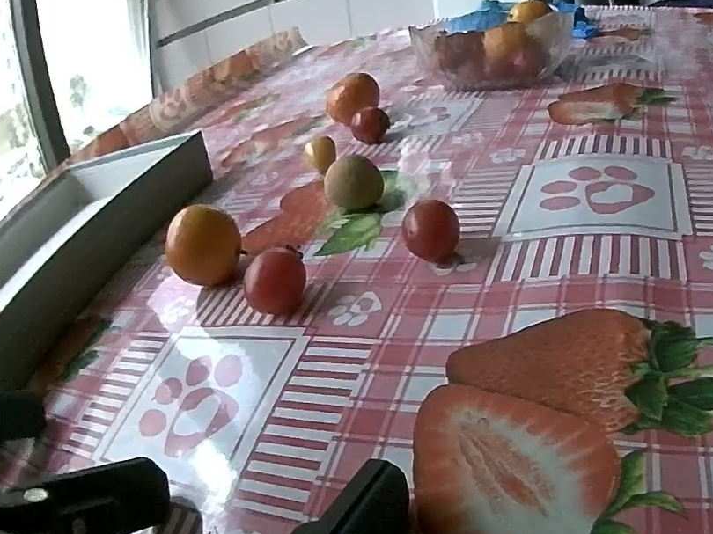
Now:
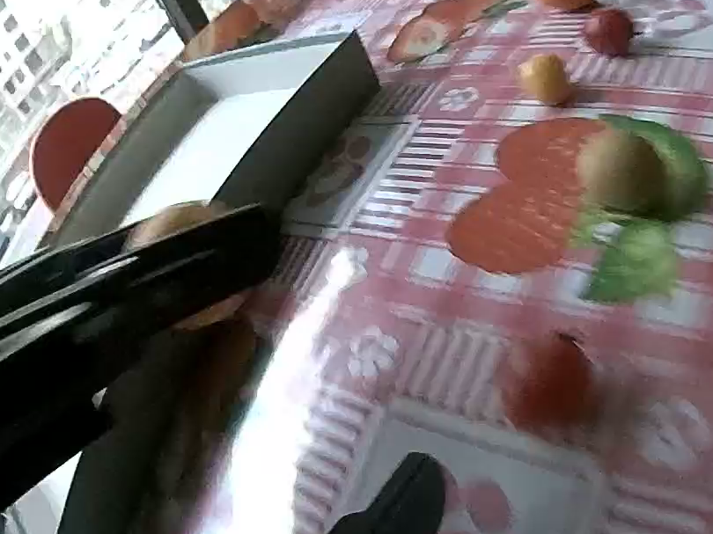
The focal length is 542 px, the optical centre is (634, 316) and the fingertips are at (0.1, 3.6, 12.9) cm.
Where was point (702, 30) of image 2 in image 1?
[440, 121]
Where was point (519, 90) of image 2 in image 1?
[306, 169]
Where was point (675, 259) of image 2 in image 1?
[380, 228]
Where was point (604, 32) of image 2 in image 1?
[364, 125]
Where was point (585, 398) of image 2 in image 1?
[302, 299]
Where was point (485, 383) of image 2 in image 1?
[243, 307]
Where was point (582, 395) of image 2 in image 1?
[300, 296]
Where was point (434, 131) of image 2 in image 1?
[244, 196]
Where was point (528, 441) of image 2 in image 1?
[263, 328]
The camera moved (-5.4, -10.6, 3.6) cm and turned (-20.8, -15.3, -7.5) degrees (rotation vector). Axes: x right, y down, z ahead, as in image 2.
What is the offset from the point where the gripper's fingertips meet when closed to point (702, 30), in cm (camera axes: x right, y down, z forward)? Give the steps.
Match in image 1: (440, 121)
Lens distortion: large, but it mostly cancels out here
Corrected for the turn = (440, 121) rotated by (20.8, 15.3, 7.5) degrees = (613, -147)
Parallax in y = -147 - 30 = -177 px
Pixels from centre = -147 - 316 = -463 px
Depth = (focal length * move down - pixels from centre * move ahead) / parallax = (542 * (-10.6) - (-463) * 3.6) / (-177) = (-5745.2 - (-1666.8)) / (-177) = -4078.4 / (-177) = 23.0 cm
Right of the camera ~ 3.3 cm
Down from the camera ~ -13.5 cm
From the fingertips = (right, down, depth) - fingertips = (3.3, -13.5, 23.0) - (0.1, 3.6, 12.9) = (3.2, -17.1, 10.1) cm
Between the fingers? no
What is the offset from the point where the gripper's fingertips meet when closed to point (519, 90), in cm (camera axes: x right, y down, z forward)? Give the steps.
Match in image 1: (306, 169)
Lens distortion: too large to triangulate
Depth ~ 22.4 cm
Right of the camera ~ -5.1 cm
Down from the camera ~ -10.1 cm
From the fingertips = (right, down, depth) - fingertips = (-5.1, -10.1, 22.4) - (0.1, 3.6, 12.9) = (-5.2, -13.7, 9.5) cm
Between the fingers? no
